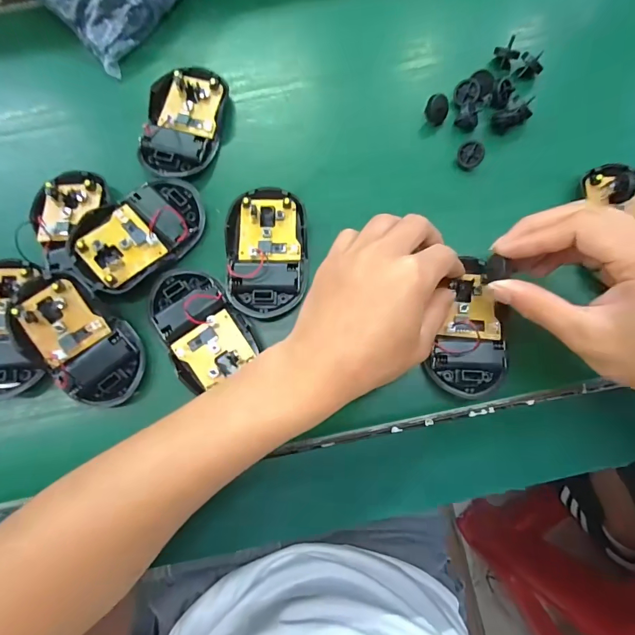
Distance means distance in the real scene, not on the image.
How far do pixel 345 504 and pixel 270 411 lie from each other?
3.73 inches

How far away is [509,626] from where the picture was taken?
90.6 cm

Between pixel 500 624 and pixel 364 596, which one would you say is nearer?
pixel 364 596

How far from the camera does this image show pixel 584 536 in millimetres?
725

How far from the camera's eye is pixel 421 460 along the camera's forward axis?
26.4cm

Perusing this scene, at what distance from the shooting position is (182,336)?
0.901 ft

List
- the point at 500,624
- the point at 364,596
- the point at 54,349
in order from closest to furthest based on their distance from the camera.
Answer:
1. the point at 54,349
2. the point at 364,596
3. the point at 500,624

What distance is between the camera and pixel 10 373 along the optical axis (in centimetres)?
26.4

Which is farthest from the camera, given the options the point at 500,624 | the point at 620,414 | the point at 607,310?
the point at 500,624

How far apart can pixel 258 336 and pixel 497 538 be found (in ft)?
3.075

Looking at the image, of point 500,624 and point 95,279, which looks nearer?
point 95,279

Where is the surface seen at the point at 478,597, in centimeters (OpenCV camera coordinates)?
(37.9, 65.9, 92.3)

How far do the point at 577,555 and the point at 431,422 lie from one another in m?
0.720

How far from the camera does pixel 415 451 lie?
26.6 cm

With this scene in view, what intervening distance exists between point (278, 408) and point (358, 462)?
3.45 inches

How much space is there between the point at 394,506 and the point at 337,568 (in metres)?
0.159

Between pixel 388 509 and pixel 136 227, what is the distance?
261mm

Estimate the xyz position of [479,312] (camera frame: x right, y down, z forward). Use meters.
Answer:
(0.113, -0.004, 0.273)

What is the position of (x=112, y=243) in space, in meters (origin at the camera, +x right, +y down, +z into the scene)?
(-0.142, -0.051, 0.272)

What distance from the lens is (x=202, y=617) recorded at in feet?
1.172

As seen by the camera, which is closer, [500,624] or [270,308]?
[270,308]

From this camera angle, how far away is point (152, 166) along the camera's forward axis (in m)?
0.300

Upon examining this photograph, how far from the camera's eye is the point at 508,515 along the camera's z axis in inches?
36.50
